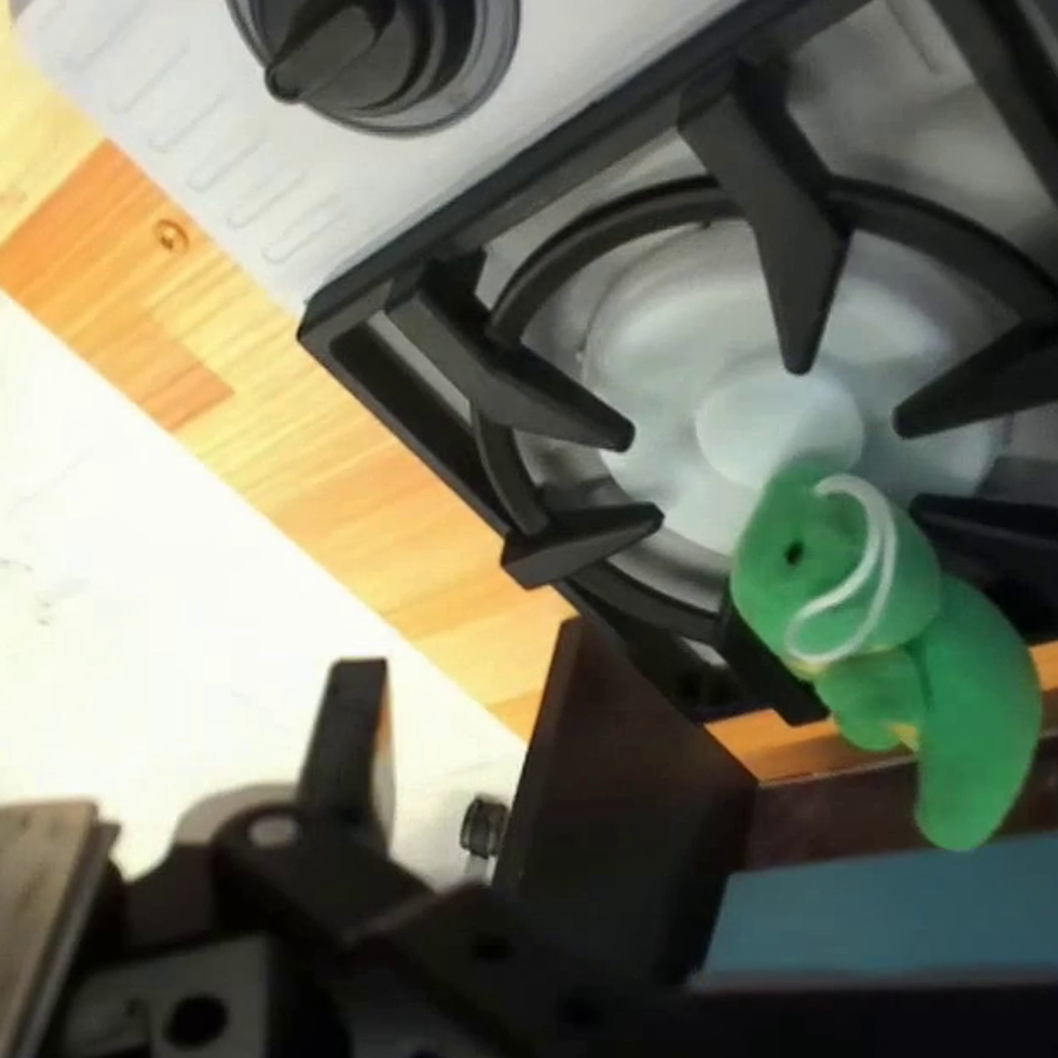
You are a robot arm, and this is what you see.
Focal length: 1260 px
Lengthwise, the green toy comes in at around 7 centimeters.
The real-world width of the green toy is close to 3 centimeters.
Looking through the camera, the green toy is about 21 centimeters away.
